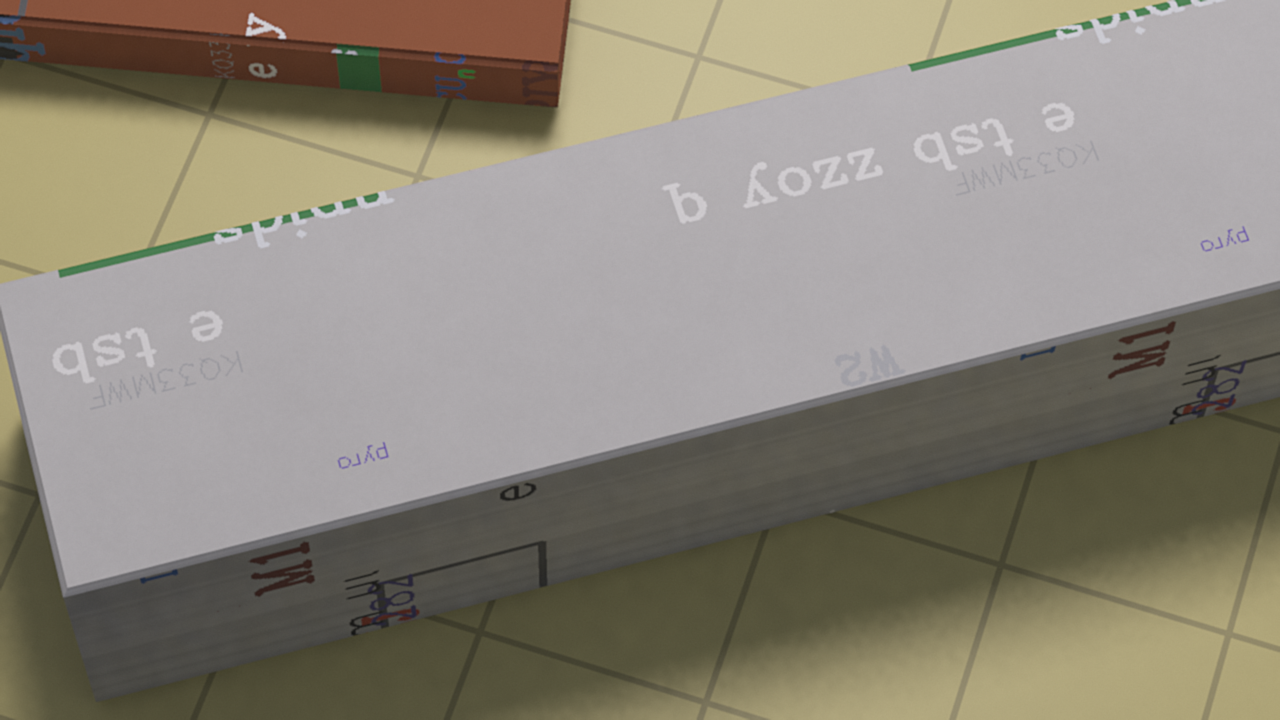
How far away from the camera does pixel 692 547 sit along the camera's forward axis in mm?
521

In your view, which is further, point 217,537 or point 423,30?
point 423,30

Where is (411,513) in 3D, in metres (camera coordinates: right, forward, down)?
(-0.029, 0.486, 0.020)

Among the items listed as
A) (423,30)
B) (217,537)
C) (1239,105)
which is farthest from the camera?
(423,30)

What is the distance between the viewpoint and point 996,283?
0.50 meters

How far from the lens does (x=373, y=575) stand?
19.67 inches

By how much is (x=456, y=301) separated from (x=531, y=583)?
4.4 cm

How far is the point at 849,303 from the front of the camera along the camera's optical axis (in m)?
0.50

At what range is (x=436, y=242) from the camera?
50.2 centimetres

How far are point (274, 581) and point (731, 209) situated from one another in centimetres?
7.8

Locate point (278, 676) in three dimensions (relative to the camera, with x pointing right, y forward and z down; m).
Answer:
(-0.049, 0.513, 0.043)

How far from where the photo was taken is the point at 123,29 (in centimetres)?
54.7

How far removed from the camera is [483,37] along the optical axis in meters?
0.55

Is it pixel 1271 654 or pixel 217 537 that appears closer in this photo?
pixel 217 537

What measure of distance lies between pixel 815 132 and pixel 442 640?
86mm

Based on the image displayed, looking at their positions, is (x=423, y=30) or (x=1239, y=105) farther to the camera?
(x=423, y=30)

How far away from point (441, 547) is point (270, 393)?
3.1 centimetres

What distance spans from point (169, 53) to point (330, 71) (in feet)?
0.08

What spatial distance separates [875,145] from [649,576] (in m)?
0.07

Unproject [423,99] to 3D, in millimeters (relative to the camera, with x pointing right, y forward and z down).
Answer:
(-32, 555, -38)

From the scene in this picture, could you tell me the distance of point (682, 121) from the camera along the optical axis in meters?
0.51

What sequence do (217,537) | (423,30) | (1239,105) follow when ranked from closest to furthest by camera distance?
(217,537) < (1239,105) < (423,30)

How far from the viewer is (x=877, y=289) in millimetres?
499
